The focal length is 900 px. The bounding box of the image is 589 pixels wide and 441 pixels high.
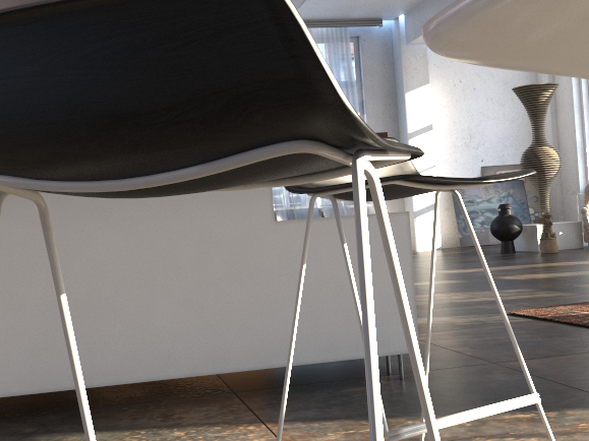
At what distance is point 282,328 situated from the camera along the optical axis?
3.40 metres

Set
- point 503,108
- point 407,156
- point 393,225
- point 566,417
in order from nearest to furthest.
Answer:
point 407,156, point 566,417, point 393,225, point 503,108

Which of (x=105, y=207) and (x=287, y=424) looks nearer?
(x=287, y=424)

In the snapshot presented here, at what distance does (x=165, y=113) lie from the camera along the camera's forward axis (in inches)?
25.9

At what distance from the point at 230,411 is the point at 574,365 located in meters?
1.41

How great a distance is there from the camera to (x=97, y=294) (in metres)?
3.24

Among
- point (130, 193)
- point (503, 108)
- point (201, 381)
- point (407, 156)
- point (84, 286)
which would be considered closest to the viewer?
point (130, 193)

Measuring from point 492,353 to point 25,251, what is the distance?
6.85 ft

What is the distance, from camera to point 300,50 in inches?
24.9

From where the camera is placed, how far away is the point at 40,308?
3.19 meters

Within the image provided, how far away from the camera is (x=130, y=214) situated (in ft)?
10.7

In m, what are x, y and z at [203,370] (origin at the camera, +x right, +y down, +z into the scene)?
(-0.33, 0.56, 3.32)

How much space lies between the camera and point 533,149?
12821 mm

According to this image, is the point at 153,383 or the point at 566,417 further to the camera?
the point at 153,383

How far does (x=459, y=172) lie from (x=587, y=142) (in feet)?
7.12

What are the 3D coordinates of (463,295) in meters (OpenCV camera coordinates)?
(1.28, 0.57, 6.88)

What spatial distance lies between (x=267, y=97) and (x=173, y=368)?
2.76m

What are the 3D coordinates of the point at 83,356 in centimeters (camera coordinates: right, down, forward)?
(-76, 49, 323)

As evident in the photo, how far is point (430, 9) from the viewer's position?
45.8ft

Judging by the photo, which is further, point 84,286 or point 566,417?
point 84,286

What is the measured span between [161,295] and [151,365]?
0.26 metres

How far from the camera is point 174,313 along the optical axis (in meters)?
3.31

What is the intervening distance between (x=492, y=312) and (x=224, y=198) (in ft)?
9.12
